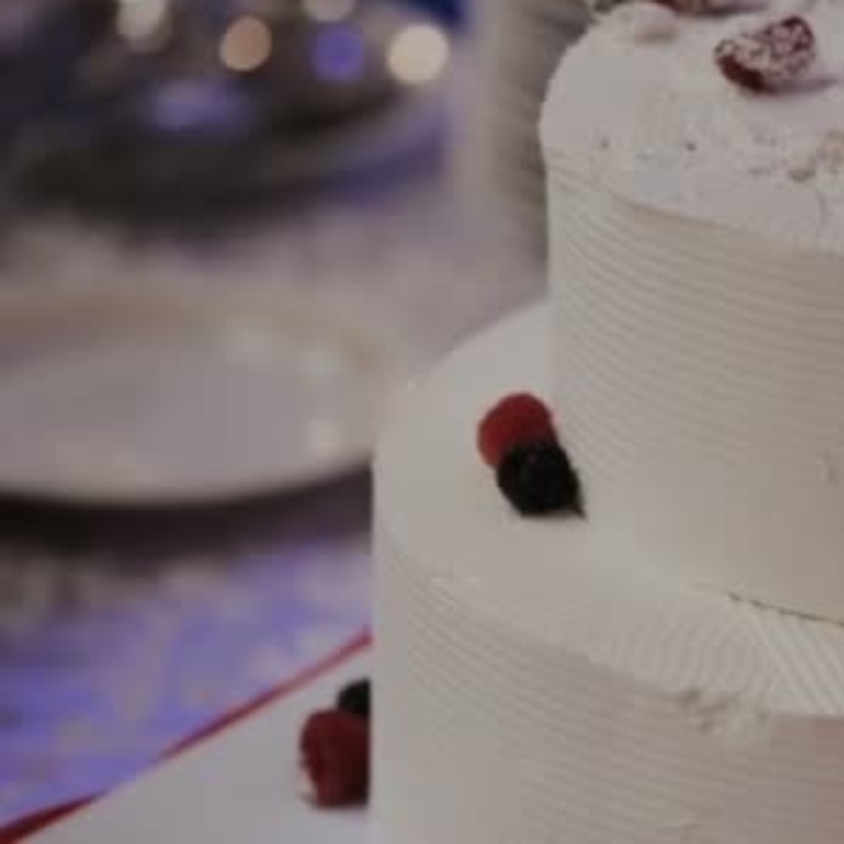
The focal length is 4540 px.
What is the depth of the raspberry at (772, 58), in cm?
108.9
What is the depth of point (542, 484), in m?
1.088
